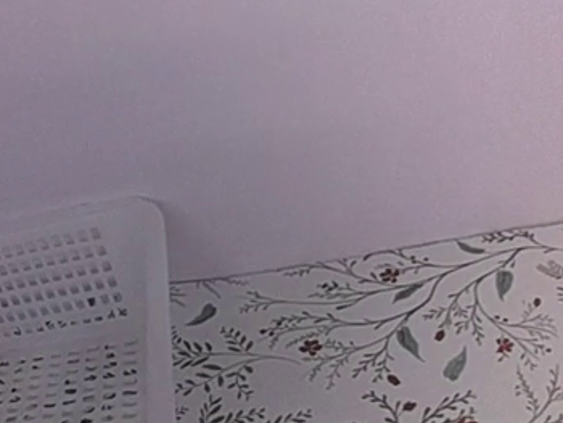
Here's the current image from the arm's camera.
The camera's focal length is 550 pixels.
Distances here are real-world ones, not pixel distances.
need distance the spot at pixel 61,253 to the spot at pixel 369,52
Approximately 26 cm
Range to the spot at pixel 160,375?
Approximately 26 cm
What distance separates the spot at pixel 160,375 from the spot at pixel 390,216?
Approximately 24 cm
Estimate the distance from the camera to the spot at pixel 369,52.
Approximately 35 cm
What's the distance from my viewpoint to the spot at pixel 390,216?
Approximately 44 cm
Guess how far the spot at pixel 227,291 is from the lens.
Approximately 44 cm
How far is the spot at pixel 557,364 from me, looking through this camera?
Approximately 35 cm
What's the camera's distance to the spot at pixel 61,253?
Approximately 38 cm
